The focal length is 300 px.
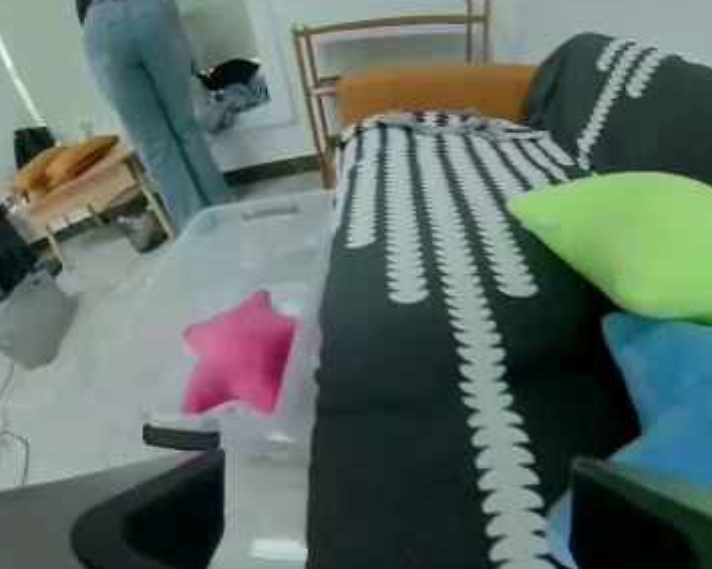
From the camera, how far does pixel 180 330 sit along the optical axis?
0.730 meters

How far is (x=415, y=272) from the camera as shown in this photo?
385 mm

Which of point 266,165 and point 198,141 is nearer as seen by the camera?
point 198,141

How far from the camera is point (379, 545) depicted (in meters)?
0.186

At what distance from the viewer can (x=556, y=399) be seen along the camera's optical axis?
233 mm

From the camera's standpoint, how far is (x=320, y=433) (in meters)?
0.279

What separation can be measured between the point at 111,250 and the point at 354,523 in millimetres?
1988

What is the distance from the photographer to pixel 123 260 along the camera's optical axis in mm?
1421

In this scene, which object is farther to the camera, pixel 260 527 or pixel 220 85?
pixel 220 85

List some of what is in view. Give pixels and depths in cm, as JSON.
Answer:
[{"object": "sofa", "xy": [441, 334], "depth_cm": 31.2}, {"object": "pink star pillow", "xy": [240, 350], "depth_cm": 61.6}, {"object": "green pillow", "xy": [672, 252], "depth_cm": 17.7}]

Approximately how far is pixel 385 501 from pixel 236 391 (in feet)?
1.463

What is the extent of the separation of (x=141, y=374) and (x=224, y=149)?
4.469 feet

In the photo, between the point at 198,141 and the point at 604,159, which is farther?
the point at 198,141

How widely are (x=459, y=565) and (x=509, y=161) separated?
2.233ft

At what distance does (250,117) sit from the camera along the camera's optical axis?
4.752 feet

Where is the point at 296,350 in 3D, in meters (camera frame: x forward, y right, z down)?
(0.452, -0.091, 0.099)

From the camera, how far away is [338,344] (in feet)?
1.136

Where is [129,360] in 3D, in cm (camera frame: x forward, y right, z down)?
(57.1, -48.7, 15.2)
